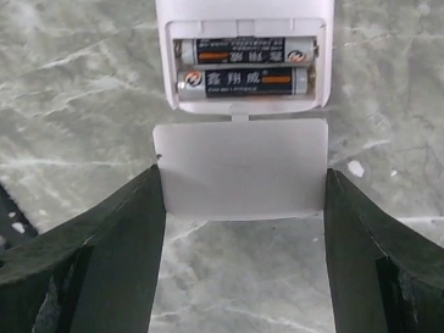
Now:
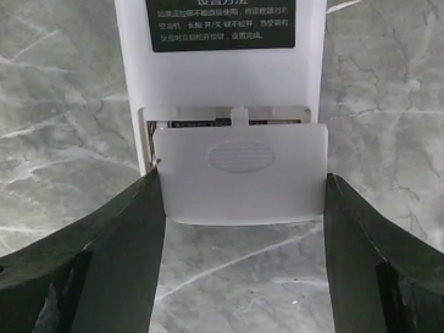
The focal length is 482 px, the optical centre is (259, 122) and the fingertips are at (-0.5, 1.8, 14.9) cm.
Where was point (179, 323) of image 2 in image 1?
[204, 262]
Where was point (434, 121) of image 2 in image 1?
out of view
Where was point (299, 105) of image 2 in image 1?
[315, 18]
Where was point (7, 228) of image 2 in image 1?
[45, 161]
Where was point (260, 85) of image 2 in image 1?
out of view
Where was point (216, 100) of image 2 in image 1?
[237, 14]
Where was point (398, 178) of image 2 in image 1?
[412, 106]
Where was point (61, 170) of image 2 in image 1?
[94, 100]
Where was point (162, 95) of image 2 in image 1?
[188, 9]
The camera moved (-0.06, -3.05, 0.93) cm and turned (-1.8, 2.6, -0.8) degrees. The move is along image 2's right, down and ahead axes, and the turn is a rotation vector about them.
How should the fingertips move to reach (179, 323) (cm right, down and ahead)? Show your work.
Match in image 1: (204, 262)
Lens distortion: small
With the camera's turn undone = (204, 262) rotated by (1.8, -2.6, 0.8) degrees = (180, 246)
Disparity in y = 246 - 323 = -77 px
Pixels from centre = 246 - 122 = 124 px
Depth = (focal length · move down - pixels from centre · move ahead) / disparity = (482 · (-3.05) - 124 · 0.93) / (-77) = (-1470.1 - 115.32) / (-77) = -1585.42 / (-77) = 20.6 cm
Right of the camera = (x - centre x) · depth / focal length = (179 - 259) · 20.6 / 482 = -3.4 cm
Down from the camera = (y - centre y) · depth / focal length = (323 - 122) · 20.6 / 482 = 8.6 cm
From the fingertips = (right, down, depth) - fingertips = (-3.4, 8.6, 20.6) - (-0.5, 1.8, 14.9) = (-2.9, 6.8, 5.7) cm
Would the fingertips close on that exact spot? no
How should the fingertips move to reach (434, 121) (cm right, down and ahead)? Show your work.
Match in image 1: out of view, so can't triangulate
Depth by eye ≈ 15.9 cm
Right of the camera = (x - centre x) · depth / focal length = (434 - 259) · 15.9 / 482 = 5.8 cm
Down from the camera = (y - centre y) · depth / focal length = (121 - 122) · 15.9 / 482 = 0.0 cm
From the fingertips = (right, down, depth) - fingertips = (5.8, 0.0, 15.9) - (-0.5, 1.8, 14.9) = (6.3, -1.8, 1.0) cm
Would the fingertips close on that exact spot? no
